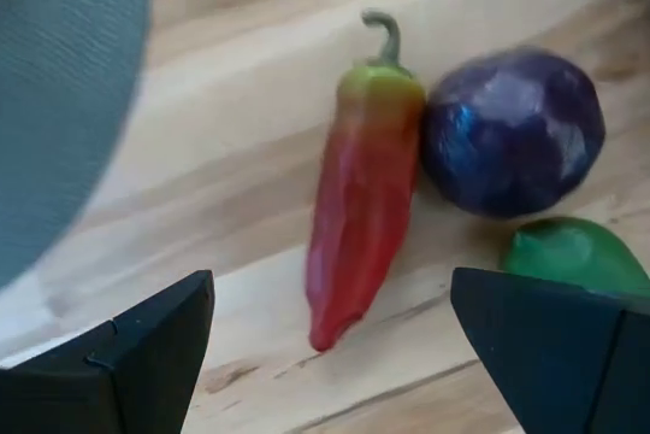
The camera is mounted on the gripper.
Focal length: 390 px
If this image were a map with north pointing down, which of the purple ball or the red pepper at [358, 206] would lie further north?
the red pepper

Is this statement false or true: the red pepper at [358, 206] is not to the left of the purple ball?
false

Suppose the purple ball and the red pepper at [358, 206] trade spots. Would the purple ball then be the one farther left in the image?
yes

